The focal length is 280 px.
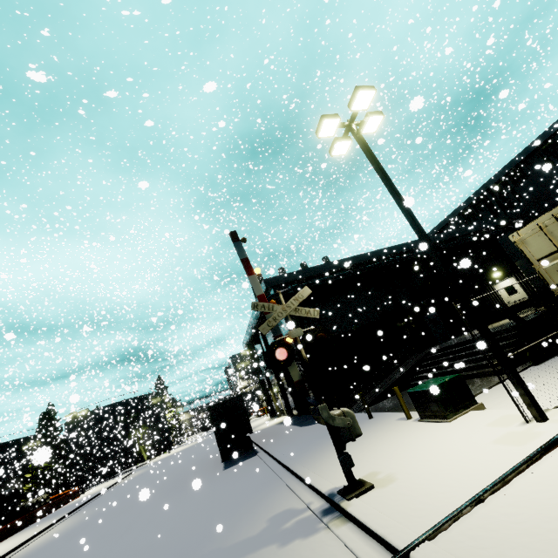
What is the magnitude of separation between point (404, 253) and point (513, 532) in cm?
2515

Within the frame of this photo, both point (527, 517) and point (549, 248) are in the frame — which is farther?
point (549, 248)

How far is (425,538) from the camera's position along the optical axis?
395 centimetres

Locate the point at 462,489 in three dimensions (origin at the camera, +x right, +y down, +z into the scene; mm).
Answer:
(3207, 3679, 4875)

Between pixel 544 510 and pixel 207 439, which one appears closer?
pixel 544 510

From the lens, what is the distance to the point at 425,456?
678cm

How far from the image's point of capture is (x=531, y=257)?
23.9 ft

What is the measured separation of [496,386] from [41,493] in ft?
46.7

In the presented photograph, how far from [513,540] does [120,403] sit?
66.1 metres

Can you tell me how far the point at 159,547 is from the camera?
863cm

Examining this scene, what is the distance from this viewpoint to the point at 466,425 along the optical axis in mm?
7691

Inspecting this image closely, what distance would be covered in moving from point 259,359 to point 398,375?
73.7 ft

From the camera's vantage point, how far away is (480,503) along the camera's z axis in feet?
14.2

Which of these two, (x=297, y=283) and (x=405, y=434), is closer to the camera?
(x=405, y=434)

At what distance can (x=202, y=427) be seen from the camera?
61562mm

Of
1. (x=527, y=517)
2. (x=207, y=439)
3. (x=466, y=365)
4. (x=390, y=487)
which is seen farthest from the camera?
(x=207, y=439)

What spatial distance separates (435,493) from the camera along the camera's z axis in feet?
16.7

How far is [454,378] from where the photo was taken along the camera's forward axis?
9156 millimetres

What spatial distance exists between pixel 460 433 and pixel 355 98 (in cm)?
1001

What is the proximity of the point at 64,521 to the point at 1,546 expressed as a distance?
11.7 feet

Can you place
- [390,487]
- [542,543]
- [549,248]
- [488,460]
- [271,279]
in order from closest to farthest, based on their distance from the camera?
1. [542,543]
2. [488,460]
3. [390,487]
4. [549,248]
5. [271,279]

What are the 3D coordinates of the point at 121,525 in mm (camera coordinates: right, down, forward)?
(-7430, 11628, 13172)

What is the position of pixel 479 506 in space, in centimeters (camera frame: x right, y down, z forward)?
(308, 348, 427)
